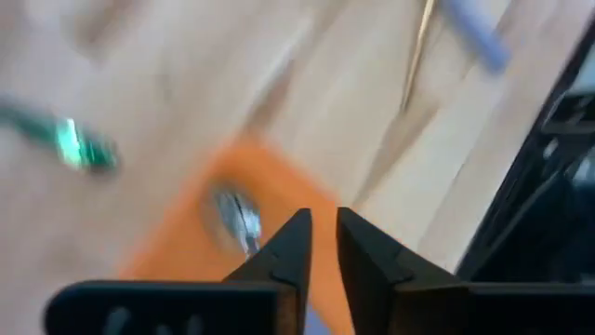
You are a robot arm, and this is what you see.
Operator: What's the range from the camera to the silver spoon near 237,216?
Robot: 7.7 inches
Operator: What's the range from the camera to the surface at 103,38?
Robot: 6.6 inches
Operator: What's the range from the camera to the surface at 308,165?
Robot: 8.4 inches
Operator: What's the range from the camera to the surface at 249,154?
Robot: 7.8 inches
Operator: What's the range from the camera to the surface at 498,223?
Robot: 10.9 inches
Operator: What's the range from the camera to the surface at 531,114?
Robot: 11.2 inches
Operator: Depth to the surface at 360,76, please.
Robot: 8.8 inches
